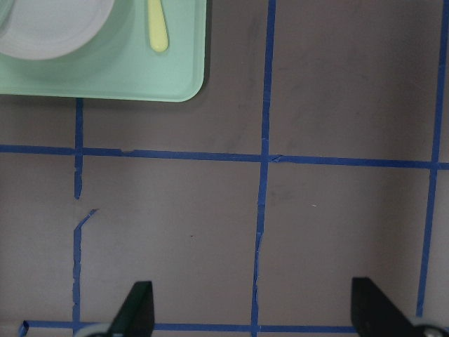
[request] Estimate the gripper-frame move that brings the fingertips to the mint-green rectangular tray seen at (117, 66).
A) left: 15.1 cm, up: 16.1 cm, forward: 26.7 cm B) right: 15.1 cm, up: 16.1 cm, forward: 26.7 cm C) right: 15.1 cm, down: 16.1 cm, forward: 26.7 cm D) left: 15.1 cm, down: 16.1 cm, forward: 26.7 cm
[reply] A) left: 15.1 cm, up: 16.1 cm, forward: 26.7 cm
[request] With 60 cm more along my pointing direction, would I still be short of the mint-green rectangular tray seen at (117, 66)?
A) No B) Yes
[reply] A) No
